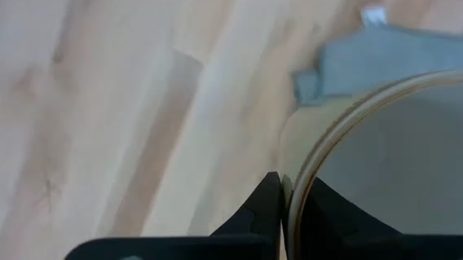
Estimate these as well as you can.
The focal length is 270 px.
(1) whats the distance gripper tips -> the cream mug at (424, 176)
In mm, please.
Solution: 64 mm.
